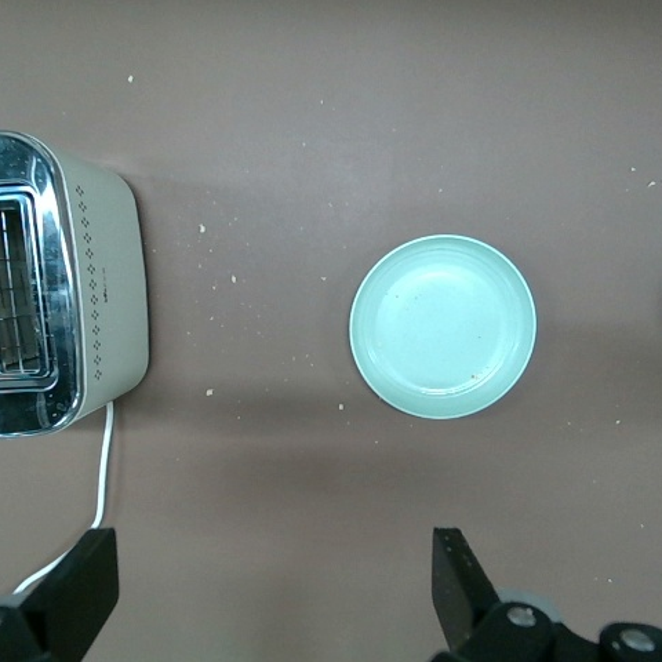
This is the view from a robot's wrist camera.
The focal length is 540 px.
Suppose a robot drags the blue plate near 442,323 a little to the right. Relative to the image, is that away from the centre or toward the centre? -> away from the centre
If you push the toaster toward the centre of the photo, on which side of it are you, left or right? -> left
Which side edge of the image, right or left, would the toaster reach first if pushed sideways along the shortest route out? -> left
